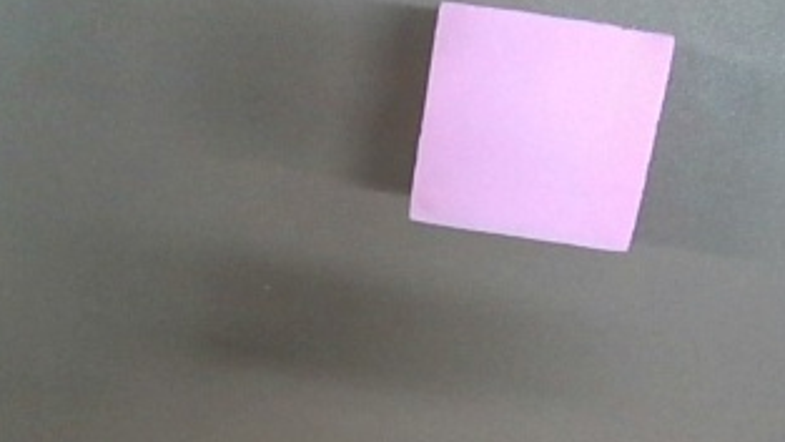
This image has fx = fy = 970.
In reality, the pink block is six centimetres wide.
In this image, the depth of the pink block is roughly twenty-six centimetres.
